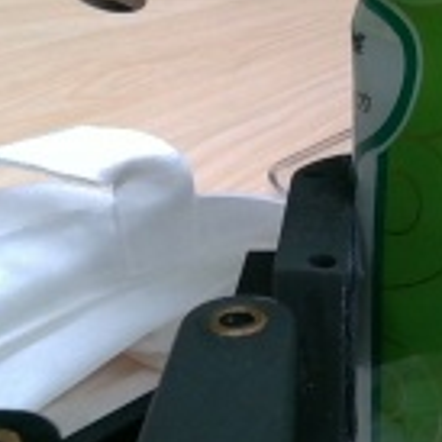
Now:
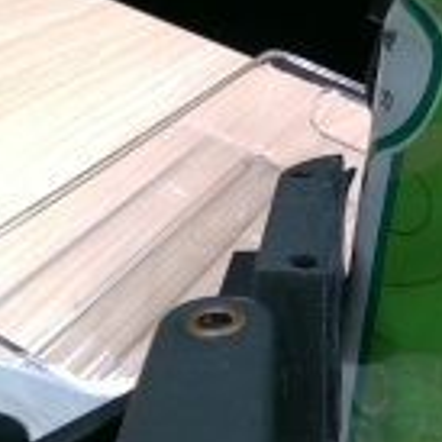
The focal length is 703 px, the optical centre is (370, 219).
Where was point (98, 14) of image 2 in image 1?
out of view
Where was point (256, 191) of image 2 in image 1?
out of view
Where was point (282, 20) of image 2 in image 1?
out of view
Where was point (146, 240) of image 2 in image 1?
hidden
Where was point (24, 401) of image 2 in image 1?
hidden
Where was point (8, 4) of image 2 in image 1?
out of view
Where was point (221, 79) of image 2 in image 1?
out of view
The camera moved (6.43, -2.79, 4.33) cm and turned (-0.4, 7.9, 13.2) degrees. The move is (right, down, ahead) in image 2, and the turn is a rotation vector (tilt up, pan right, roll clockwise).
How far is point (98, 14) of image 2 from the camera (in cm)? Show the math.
In image 1: out of view, so can't triangulate
Estimated depth ≈ 56.3 cm
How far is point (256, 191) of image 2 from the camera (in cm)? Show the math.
In image 1: out of view, so can't triangulate
Estimated depth ≈ 44.0 cm
